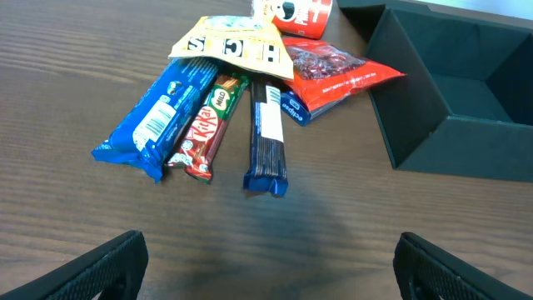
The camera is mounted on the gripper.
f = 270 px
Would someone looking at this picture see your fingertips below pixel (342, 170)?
Yes.
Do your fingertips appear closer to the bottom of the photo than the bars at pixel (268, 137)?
Yes.
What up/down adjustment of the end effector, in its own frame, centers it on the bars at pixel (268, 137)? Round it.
It's 1 in down in the gripper's frame.
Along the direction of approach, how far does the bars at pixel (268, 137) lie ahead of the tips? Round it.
The bars at pixel (268, 137): 6 in.
